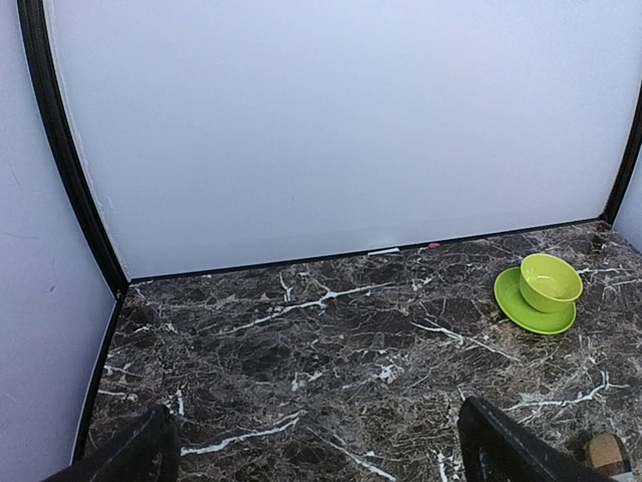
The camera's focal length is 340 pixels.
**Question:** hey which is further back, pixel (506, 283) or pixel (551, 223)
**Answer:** pixel (551, 223)

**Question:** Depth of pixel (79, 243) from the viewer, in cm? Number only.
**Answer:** 49.9

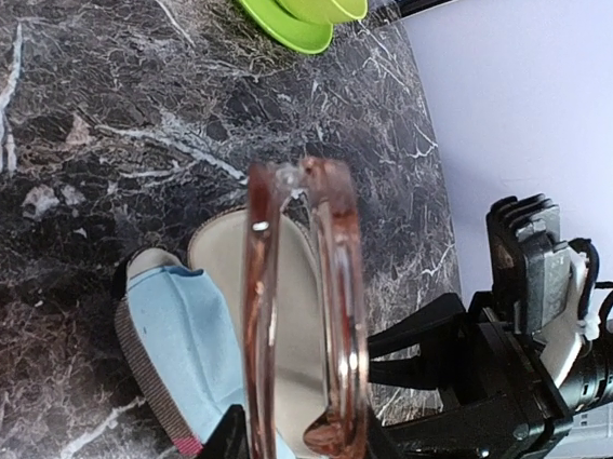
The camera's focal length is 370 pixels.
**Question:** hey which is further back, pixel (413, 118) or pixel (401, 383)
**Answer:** pixel (413, 118)

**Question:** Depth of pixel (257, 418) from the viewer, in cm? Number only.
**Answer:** 7.5

